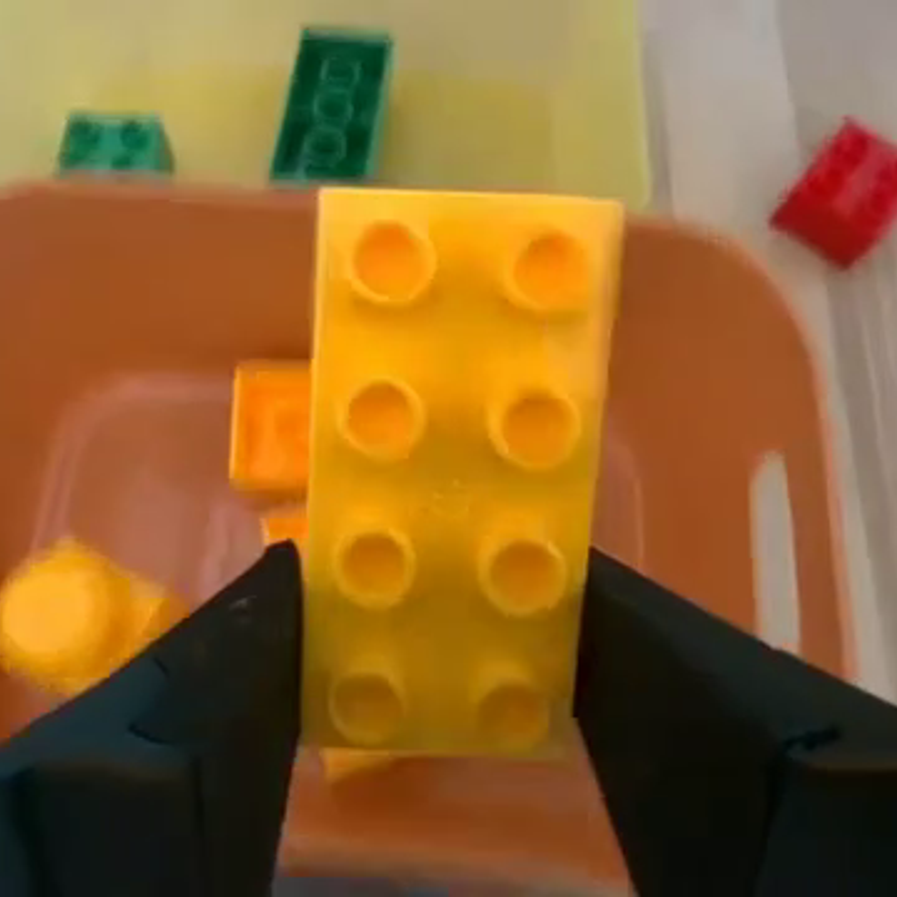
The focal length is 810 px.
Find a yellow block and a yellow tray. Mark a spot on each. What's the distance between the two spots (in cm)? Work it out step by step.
Yellow block: pixel (457, 449), depth ≈ 9.0 cm
Yellow tray: pixel (28, 100), depth ≈ 28.8 cm
Gap across the image ≈ 18.1 cm
Depth gap = 28.8 − 9.0 = 19.8 cm
Distance = √(gap across the image² + depth gap²) = √(18.1² + 19.8²) = 26.8 cm
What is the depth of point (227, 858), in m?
0.069
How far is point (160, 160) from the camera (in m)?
0.264
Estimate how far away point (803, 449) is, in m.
0.167
